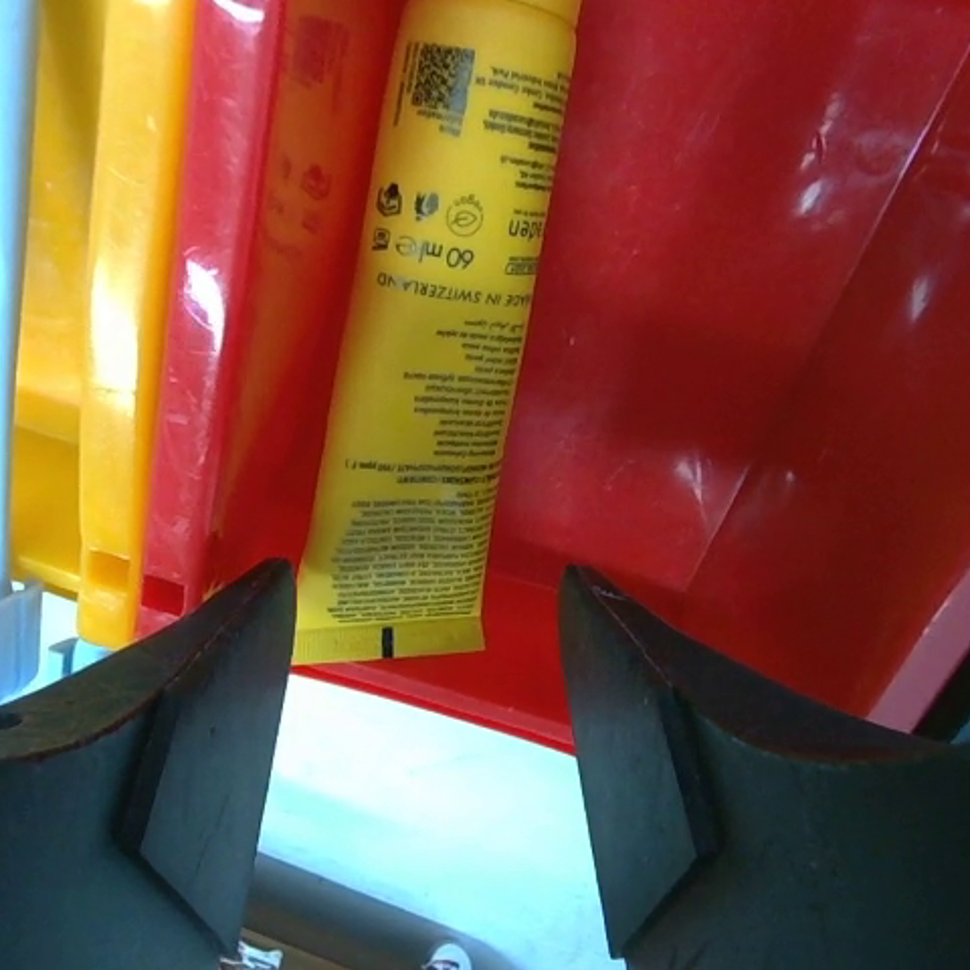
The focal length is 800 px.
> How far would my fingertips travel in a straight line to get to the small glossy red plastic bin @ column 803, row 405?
8.8 cm.
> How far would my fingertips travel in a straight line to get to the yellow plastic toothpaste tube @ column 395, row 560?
1.5 cm.
